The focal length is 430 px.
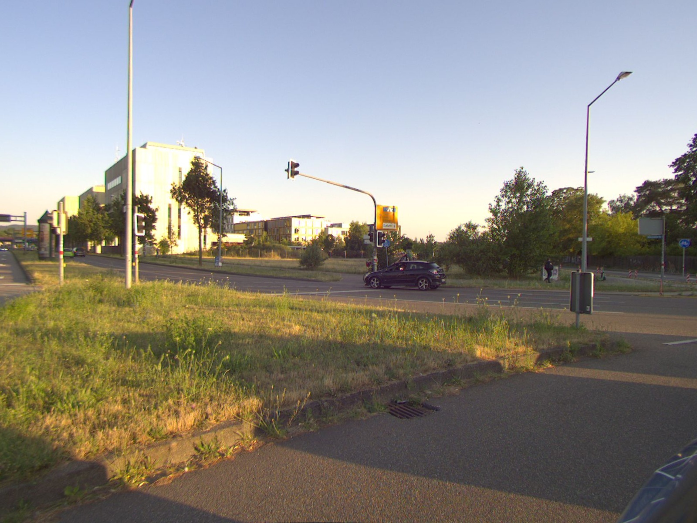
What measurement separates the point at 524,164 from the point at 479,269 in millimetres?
7851

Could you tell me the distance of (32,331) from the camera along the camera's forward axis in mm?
6486

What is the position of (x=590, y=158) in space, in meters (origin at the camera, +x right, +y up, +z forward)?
(12.80, 5.27, 23.79)

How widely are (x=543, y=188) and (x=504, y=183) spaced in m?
2.70

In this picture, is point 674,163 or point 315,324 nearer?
point 315,324

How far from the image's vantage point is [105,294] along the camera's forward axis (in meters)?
12.1

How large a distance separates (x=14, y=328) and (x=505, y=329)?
26.3 feet

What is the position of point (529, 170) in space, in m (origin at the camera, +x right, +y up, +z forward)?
(13.02, 6.30, 31.99)

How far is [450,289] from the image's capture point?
2089 cm

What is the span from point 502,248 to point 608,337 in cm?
2673

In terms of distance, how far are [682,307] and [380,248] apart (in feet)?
69.0

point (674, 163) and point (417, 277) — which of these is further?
point (674, 163)

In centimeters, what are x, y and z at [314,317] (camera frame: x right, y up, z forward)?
(-69, -107, 867)

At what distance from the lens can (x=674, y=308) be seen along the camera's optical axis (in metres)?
14.4

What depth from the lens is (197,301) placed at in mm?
10910

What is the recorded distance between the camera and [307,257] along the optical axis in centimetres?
4052

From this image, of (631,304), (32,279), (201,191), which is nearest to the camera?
(631,304)

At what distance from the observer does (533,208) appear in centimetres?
3160

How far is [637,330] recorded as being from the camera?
9598mm

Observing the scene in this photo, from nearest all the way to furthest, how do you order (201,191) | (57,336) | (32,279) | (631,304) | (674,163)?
(57,336)
(631,304)
(32,279)
(201,191)
(674,163)

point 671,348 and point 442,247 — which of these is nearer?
point 671,348

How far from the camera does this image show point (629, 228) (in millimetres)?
68995

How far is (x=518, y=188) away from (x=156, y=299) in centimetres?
2762
